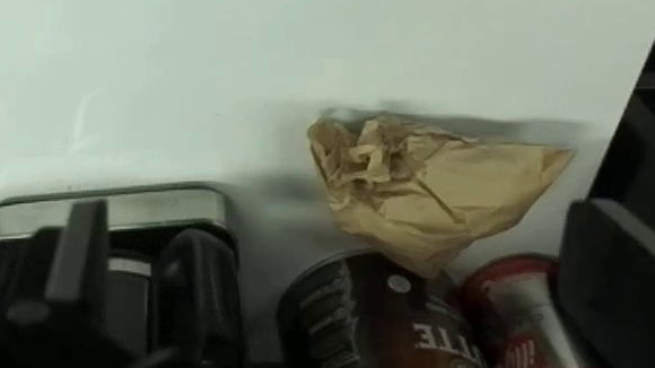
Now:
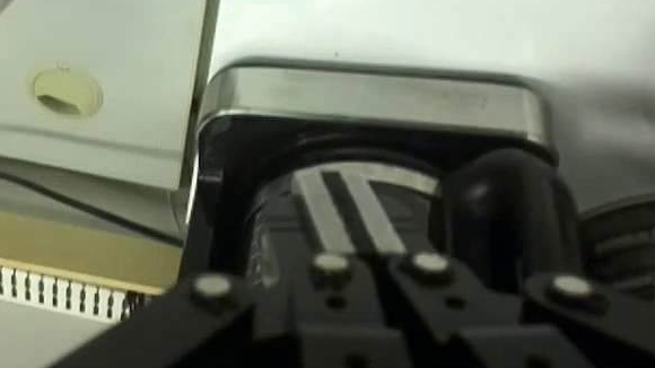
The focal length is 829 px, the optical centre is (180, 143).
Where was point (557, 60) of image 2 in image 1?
[226, 166]
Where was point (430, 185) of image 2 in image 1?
[144, 268]
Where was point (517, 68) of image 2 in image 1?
[200, 176]
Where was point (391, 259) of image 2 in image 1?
on the gripper
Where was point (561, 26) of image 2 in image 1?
[217, 142]
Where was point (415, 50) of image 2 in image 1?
[124, 175]
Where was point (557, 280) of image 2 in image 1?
on the gripper
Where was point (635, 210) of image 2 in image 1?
[321, 271]
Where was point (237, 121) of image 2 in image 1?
out of view
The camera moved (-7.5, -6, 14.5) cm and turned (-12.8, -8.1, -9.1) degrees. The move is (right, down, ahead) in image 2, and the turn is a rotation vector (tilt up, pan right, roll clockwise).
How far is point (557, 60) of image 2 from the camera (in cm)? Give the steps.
Match in image 1: (226, 166)
Lens distortion: small
Corrected for the turn = (226, 166) rotated by (12.8, 8.1, 9.1) degrees = (358, -5)
Shift in x = 358 - 557 = -199 px
Pixels from centre = 358 - 180 = 178 px
Depth = (focal length · move right - pixels from centre · move ahead) / shift = (829 · (-7.5) - 178 · 14.5) / (-199) = (-6217.5 - 2581) / (-199) = -8798.5 / (-199) = 44.2 cm
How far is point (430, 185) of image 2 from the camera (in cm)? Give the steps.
Match in image 1: (144, 268)
Lens distortion: small
Corrected for the turn = (144, 268) rotated by (12.8, 8.1, 9.1) degrees = (257, 84)
Shift in x = 257 - 430 = -173 px
Pixels from centre = 257 - 180 = 77 px
Depth = (focal length · move right - pixels from centre · move ahead) / shift = (829 · (-7.5) - 77 · 14.5) / (-173) = (-6217.5 - 1116.5) / (-173) = -7334 / (-173) = 42.4 cm
